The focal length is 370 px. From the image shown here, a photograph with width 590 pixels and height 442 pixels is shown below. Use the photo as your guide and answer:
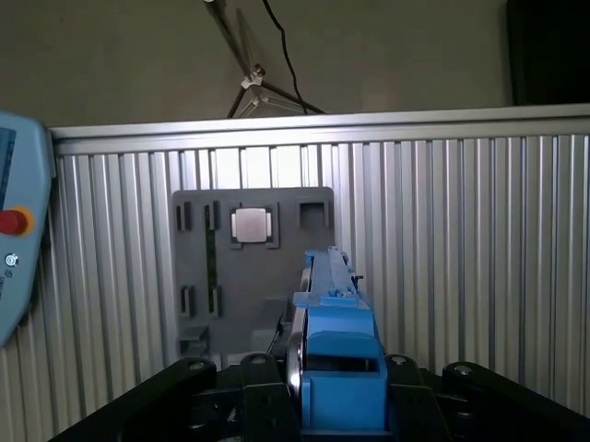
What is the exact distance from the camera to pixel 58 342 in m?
0.484

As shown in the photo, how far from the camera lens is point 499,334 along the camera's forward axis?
0.469 metres

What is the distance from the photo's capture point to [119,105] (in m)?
1.267

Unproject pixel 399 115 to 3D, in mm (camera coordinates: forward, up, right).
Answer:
(455, 138, 131)

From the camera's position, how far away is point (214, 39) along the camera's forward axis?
1.245m

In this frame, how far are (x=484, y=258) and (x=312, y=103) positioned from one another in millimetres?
915

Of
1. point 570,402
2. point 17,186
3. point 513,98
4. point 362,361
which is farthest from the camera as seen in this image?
point 513,98

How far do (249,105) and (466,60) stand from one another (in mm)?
757

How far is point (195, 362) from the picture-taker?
115mm

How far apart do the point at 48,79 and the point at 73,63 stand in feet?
0.349

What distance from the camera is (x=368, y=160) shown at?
0.462 meters

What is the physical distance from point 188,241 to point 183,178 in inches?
3.21

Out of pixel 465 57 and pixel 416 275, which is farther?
pixel 465 57

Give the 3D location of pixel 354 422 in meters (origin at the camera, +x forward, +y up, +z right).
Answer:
(0.099, -0.054, 0.016)

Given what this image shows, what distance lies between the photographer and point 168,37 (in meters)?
1.250

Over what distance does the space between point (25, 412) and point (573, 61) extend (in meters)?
1.480

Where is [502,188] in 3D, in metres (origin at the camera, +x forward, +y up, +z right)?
(0.459, 0.048, 0.264)

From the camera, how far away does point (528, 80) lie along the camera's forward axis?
1138 mm

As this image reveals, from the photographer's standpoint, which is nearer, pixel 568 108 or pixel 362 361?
pixel 362 361

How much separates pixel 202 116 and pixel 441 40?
853 millimetres

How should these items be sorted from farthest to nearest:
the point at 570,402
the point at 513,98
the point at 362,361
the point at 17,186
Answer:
the point at 513,98 → the point at 570,402 → the point at 17,186 → the point at 362,361

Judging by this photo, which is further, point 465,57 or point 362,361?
point 465,57

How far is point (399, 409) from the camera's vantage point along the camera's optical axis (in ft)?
0.291
